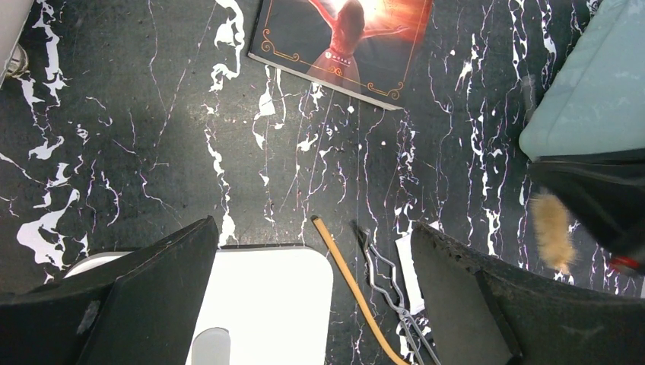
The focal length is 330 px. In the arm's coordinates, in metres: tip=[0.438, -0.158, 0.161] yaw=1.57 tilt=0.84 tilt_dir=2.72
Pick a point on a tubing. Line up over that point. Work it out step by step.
Tubing: at (351, 280)
Spot straight below the gripper: (244, 186)
Offset right in the picture ≈ 0.102 m
Offset up in the picture ≈ -0.099 m
Picture right, in the arm's axes = (cos(yaw), sin(yaw)) = (cos(1.57), sin(1.57)) = (0.001, 1.000)
Picture up, in the arm's axes = (-sin(yaw), cos(yaw)) = (-1.000, 0.001)
Move = offset right × picture right + offset up × picture up = 0.102 × (0.001, 1.000) + (-0.099) × (-1.000, 0.001) = (0.099, 0.102) m
New position = tip + move = (0.438, -0.158) + (0.099, 0.102) = (0.537, -0.056) m
Distance to move = √(0.099² + 0.102²) = 0.142 m
Lined up before moving (within 0.02 m)? 0.142 ≥ 0.02, so no
